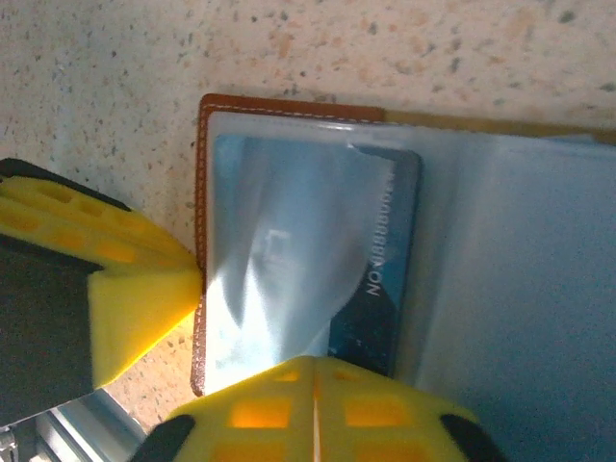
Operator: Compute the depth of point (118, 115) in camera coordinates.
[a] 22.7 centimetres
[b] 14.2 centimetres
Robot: [b]
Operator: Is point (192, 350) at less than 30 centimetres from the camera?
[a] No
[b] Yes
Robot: [b]
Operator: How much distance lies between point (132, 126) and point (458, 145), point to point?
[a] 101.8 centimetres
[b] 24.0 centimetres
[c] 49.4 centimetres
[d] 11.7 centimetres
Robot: [d]
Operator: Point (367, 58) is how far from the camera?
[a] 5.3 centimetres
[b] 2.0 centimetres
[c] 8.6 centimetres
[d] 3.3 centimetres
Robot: [c]
